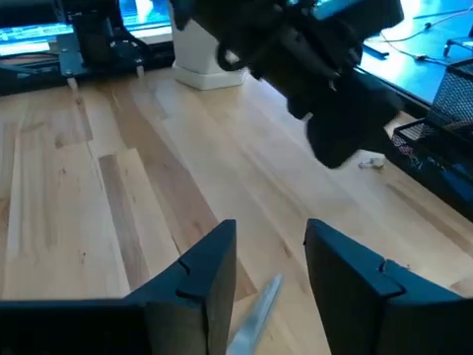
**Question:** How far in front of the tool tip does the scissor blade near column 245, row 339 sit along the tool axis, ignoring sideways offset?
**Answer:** I'd say 2.7in.

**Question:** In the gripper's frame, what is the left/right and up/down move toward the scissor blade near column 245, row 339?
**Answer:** Move 0.4in left and 4.8in down.

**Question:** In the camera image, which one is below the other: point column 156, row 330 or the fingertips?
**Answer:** In the camera image, point column 156, row 330 is below the fingertips.

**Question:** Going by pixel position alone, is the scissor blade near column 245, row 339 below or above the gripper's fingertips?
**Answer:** The scissor blade near column 245, row 339 appears below the gripper's fingertips in the image.

